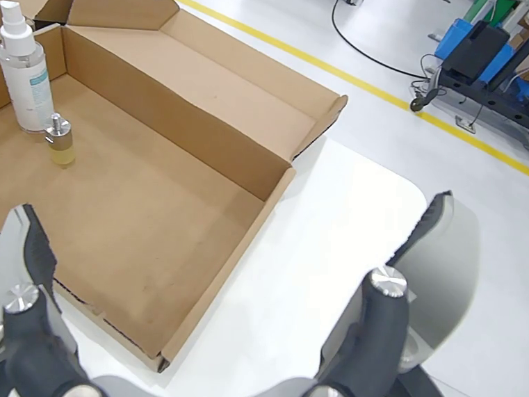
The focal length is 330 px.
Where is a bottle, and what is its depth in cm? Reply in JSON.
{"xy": [23, 74], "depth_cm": 31.4}
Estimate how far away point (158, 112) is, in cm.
40.0
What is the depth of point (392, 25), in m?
2.404
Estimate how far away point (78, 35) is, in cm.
39.3
